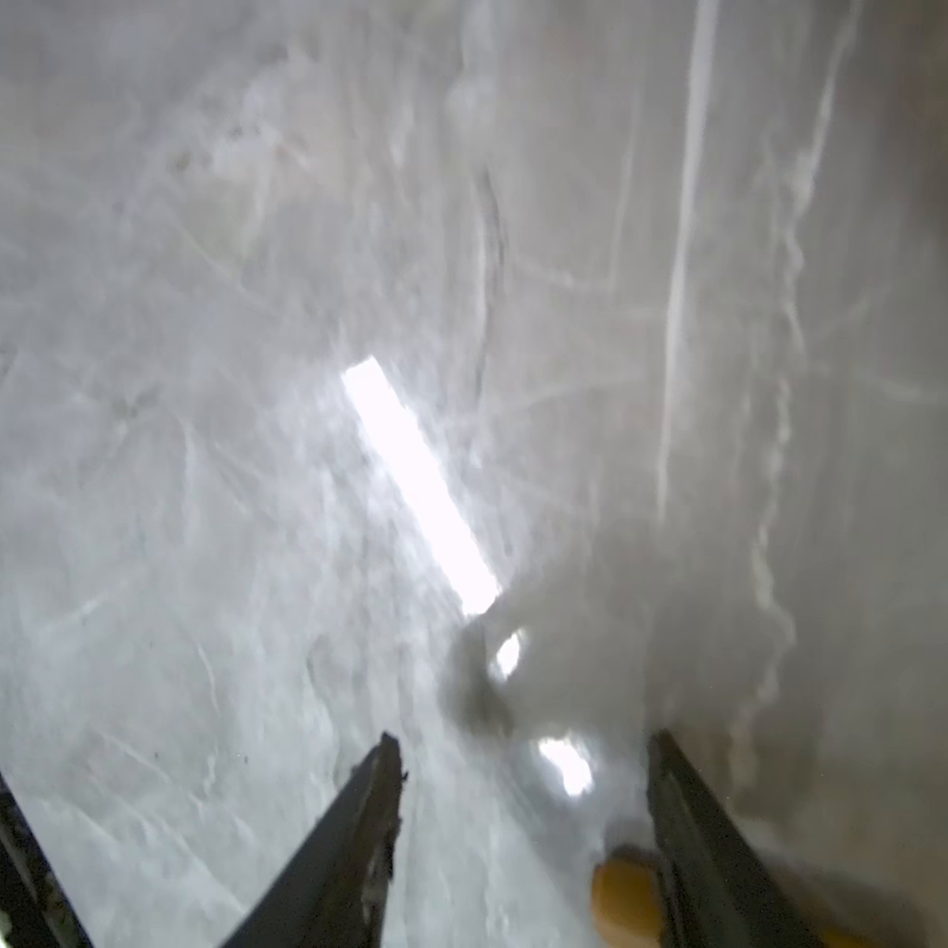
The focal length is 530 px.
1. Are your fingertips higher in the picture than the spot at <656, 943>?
Yes.
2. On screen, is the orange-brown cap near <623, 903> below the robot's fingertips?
Yes.
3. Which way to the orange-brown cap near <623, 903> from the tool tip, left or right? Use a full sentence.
To bring the tool in line with the orange-brown cap near <623, 903>, nudge it right.
